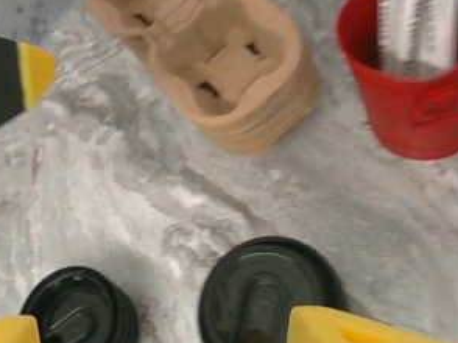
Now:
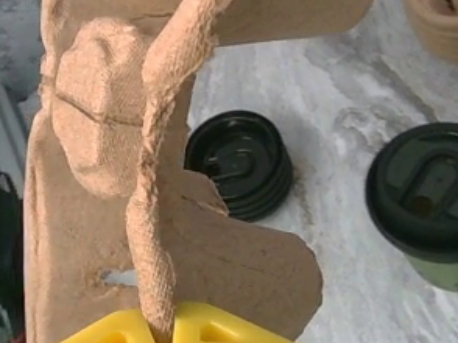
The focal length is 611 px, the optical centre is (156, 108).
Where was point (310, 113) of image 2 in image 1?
[137, 241]
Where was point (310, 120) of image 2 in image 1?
[139, 249]
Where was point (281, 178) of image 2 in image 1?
[124, 328]
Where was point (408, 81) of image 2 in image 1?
[217, 182]
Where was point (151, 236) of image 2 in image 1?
moved
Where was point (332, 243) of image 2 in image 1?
out of view
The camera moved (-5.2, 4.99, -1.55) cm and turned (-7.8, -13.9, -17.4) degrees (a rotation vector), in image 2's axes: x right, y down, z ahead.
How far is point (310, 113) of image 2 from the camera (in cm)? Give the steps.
In image 1: (137, 241)
Lens distortion: small
Corrected for the turn = (137, 241) rotated by (7.8, 13.9, 17.4) degrees = (257, 169)
Parallax in y = 169 - 113 = 56 px
Pixels from centre = 169 - 108 = 61 px
Depth = (focal length * move down - pixels from centre * move ahead) / parallax = (611 * 4.99 - 61 * (-1.55)) / 56 = (3048.89 - (-94.55)) / 56 = 3143.44 / 56 = 56.1 cm
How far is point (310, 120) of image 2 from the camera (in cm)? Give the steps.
In image 1: (139, 249)
Lens distortion: small
Corrected for the turn = (139, 249) rotated by (7.8, 13.9, 17.4) degrees = (257, 177)
Parallax in y = 177 - 120 = 57 px
Pixels from centre = 177 - 108 = 69 px
Depth = (focal length * move down - pixels from centre * move ahead) / parallax = (611 * 4.99 - 69 * (-1.55)) / 57 = (3048.89 - (-106.95)) / 57 = 3155.84 / 57 = 55.4 cm
